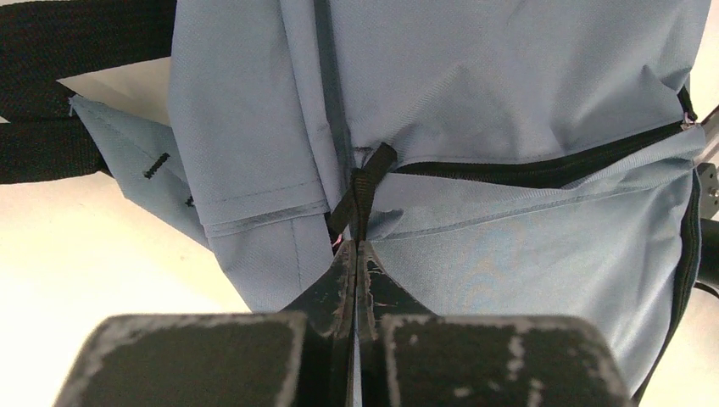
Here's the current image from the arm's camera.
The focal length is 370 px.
Q: the depth at pixel 93,202?
A: 18.7 cm
Q: Give me the direct distance from the black zipper located at 543,168 to pixel 93,202.
A: 23.8 cm
Q: Camera distance of pixel 349,245?
A: 14.0 cm
Q: Can you tell me which is farther away, pixel 91,225 or pixel 369,299?
A: pixel 91,225
Q: Could you figure out which of the black zipper located at 543,168 and pixel 312,287 is farther away?
A: the black zipper located at 543,168
Q: how far is pixel 312,287 from pixel 116,108 in real life
A: 14.8 cm
